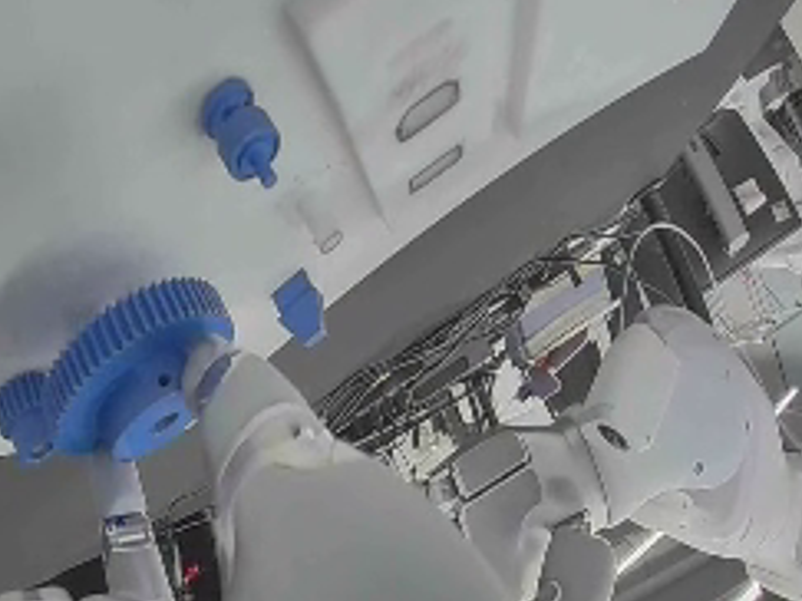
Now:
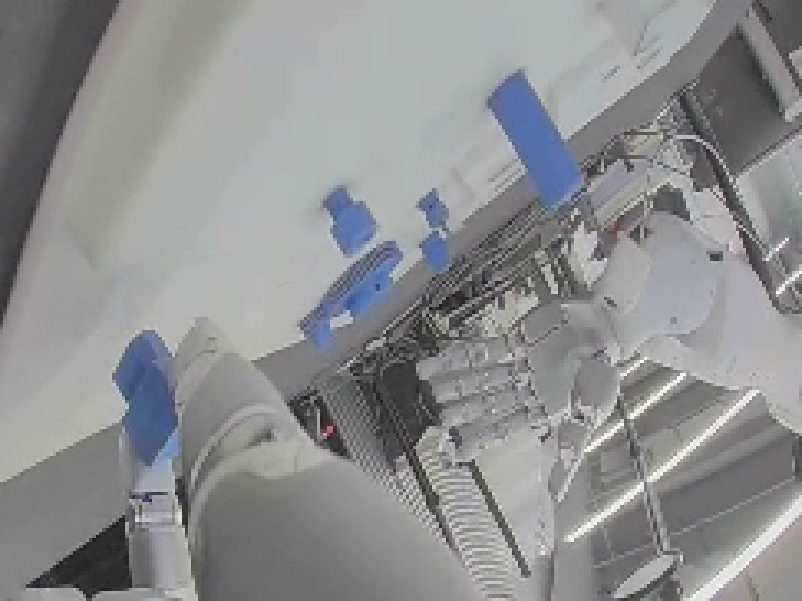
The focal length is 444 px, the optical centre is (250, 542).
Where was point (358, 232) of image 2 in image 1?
moved
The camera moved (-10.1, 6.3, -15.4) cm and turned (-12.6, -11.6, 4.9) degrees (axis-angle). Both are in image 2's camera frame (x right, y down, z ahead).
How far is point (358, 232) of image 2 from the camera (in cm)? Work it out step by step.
Same point in image 1: it moved, so can't triangulate
Estimated depth: about 11.7 cm
